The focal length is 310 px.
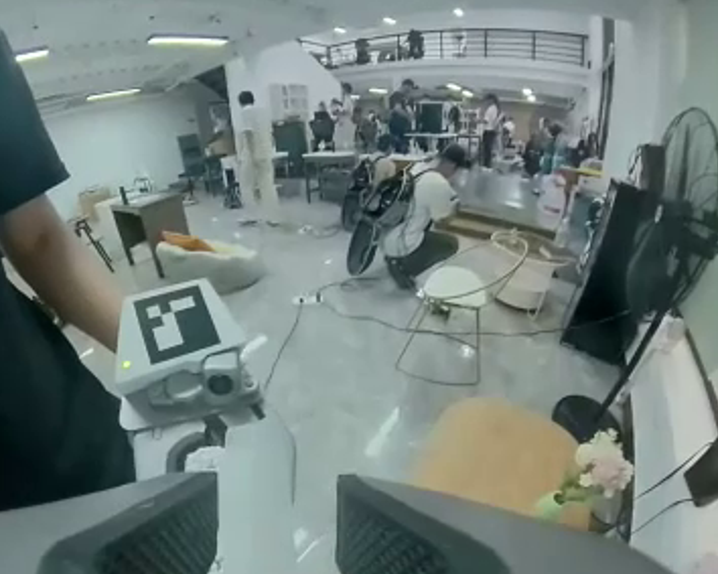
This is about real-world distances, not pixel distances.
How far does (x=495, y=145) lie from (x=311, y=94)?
3.185 meters

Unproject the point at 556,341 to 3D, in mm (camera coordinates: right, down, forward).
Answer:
(1423, 349, 2079)

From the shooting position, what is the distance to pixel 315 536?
3.005 ft

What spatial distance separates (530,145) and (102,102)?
24.122 feet

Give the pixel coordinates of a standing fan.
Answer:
[650, 246]

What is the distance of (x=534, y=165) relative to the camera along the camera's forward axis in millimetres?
4251

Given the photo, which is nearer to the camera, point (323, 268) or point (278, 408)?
point (278, 408)

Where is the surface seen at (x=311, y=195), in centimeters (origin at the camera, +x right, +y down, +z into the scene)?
(-79.7, -162.7, 532.7)

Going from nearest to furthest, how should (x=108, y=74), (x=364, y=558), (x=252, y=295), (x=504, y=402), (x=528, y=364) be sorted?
(x=364, y=558), (x=504, y=402), (x=528, y=364), (x=252, y=295), (x=108, y=74)

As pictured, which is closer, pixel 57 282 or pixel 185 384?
pixel 185 384

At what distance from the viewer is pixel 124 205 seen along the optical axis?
8.203 ft

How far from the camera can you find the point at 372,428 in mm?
1384

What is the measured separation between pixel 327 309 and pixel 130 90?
20.706 feet

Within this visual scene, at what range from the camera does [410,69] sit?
183.03 inches

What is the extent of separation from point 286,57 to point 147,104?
9.885 feet

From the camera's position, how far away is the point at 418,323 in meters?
2.159

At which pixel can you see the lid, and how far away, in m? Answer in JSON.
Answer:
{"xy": [254, 510], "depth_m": 0.146}

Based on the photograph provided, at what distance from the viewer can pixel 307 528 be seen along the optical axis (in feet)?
3.082

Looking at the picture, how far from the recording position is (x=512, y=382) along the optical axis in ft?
5.605
